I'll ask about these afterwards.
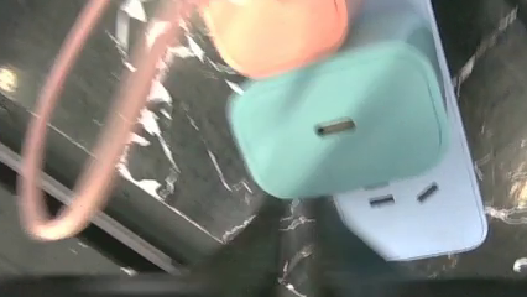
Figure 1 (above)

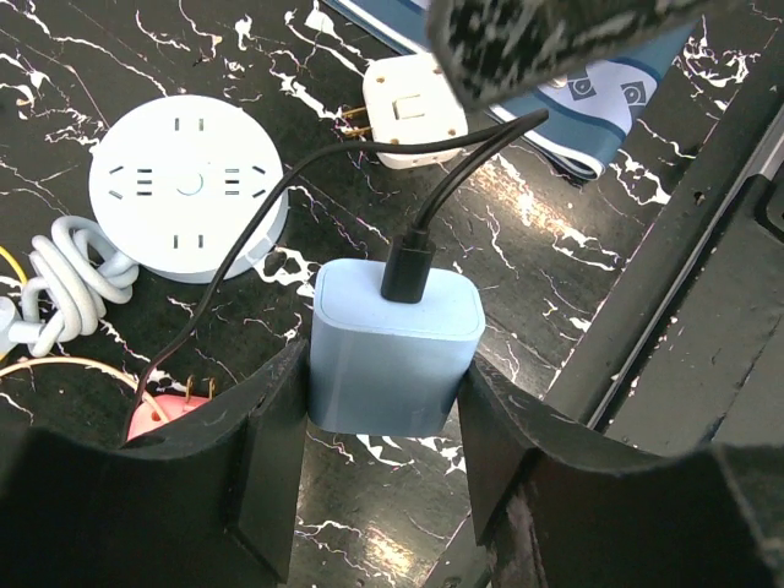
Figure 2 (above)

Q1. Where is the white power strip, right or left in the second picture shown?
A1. Left

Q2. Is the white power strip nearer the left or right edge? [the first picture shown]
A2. Right

